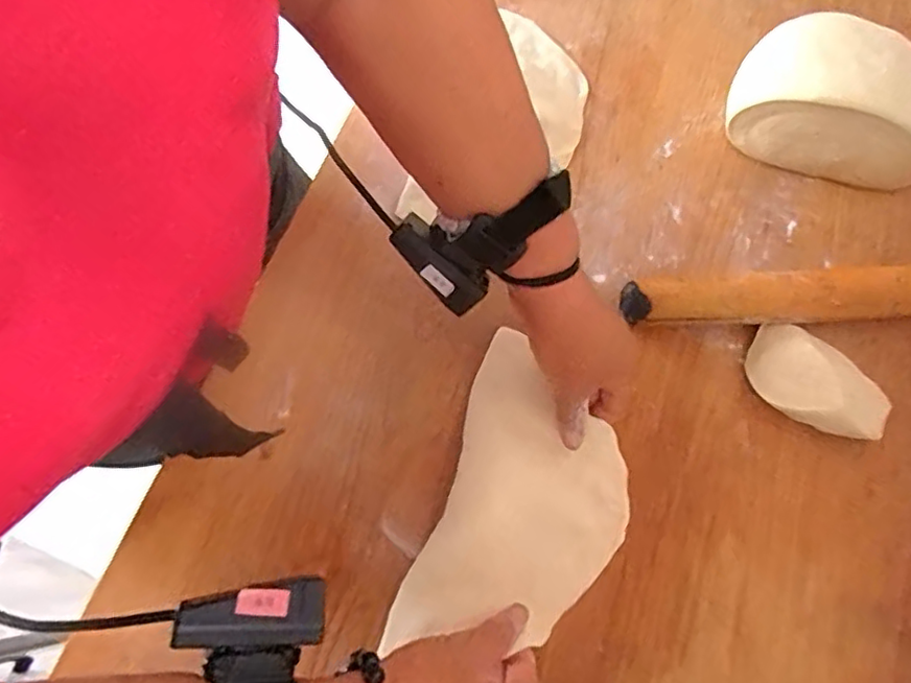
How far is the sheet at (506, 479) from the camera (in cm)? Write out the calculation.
Edge pixels: (507, 326), (386, 654)
True size ≈ 23.7 cm
Size in the image = √((507 - 386)² + (654 - 326)²) = 350 px
Focal length ≈ 650 px
Depth = focal length · true size / size in the image = 650 · 23.7 / 350 = 44.0 cm
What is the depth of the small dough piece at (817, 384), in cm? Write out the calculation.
Edge pixels: (749, 347), (885, 429)
True size ≈ 11.4 cm
Size in the image = √((885 - 749)² + (429 - 347)²) = 159 px
Depth = focal length · true size / size in the image = 650 · 11.4 / 159 = 46.6 cm
